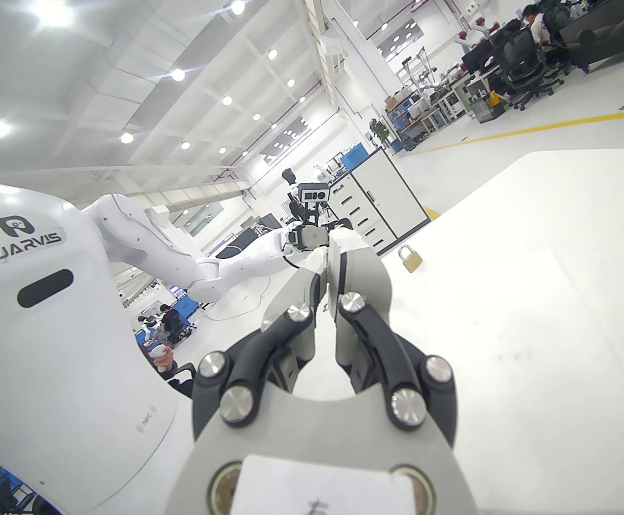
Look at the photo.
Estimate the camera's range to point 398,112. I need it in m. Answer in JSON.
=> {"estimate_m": 5.569}
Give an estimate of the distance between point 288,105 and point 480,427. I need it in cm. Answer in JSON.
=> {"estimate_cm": 728.7}
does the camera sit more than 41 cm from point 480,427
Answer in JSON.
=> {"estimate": false}
